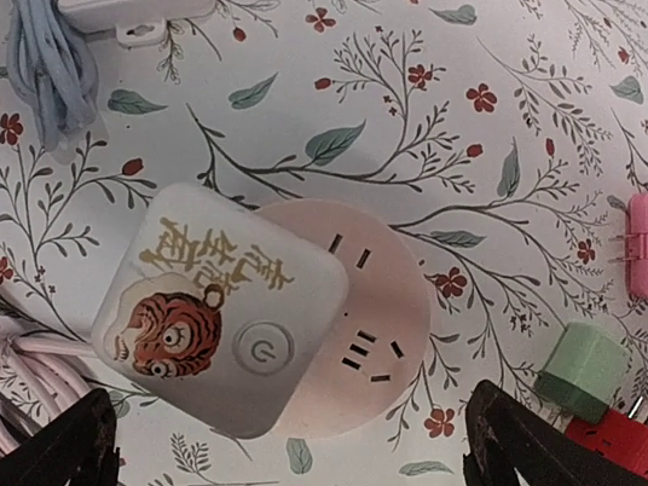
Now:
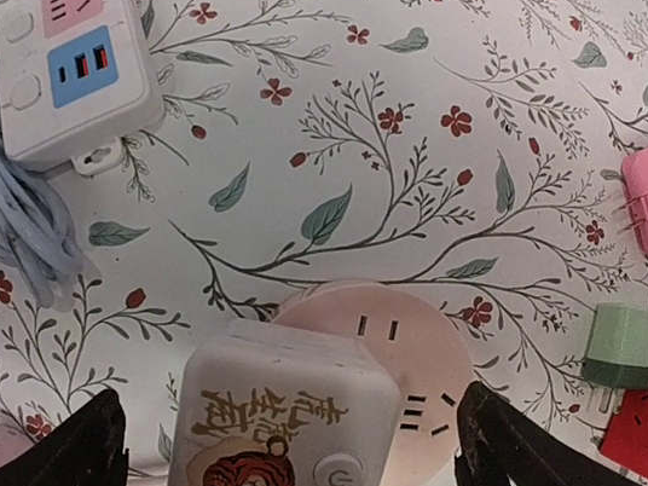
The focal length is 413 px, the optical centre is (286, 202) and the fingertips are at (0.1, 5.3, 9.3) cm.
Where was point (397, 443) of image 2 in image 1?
[337, 376]
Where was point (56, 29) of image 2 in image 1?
out of view
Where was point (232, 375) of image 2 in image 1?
[195, 213]
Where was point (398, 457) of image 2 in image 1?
[331, 392]
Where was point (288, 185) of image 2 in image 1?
[306, 103]
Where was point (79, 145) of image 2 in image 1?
[126, 14]
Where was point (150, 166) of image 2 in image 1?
[185, 52]
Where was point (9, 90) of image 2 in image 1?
out of view
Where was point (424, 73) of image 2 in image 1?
[464, 46]
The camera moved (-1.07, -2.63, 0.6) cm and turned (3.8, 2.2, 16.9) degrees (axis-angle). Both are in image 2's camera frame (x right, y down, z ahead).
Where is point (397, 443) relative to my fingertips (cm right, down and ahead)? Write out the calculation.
Same point in image 1: (337, 376)
Lens distortion: too large to triangulate
Depth by eye ~ 14.4 cm
Right of the camera ~ 4.5 cm
Down from the camera ~ 9.8 cm
Offset = (right, down, depth) - fingertips = (4.5, 9.8, 14.4) - (0.1, 5.3, 9.3) = (4.4, 4.5, 5.1) cm
Is that point where the fingertips would close? no
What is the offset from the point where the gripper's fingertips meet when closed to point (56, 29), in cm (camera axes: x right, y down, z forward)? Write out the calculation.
Same point in image 1: out of view, so can't triangulate
Depth by eye ~ 17.0 cm
Right of the camera ~ -11.4 cm
Down from the camera ~ -8.5 cm
Offset = (right, down, depth) - fingertips = (-11.4, -8.5, 17.0) - (0.1, 5.3, 9.3) = (-11.5, -13.8, 7.7) cm
Is that point where the fingertips would close? no
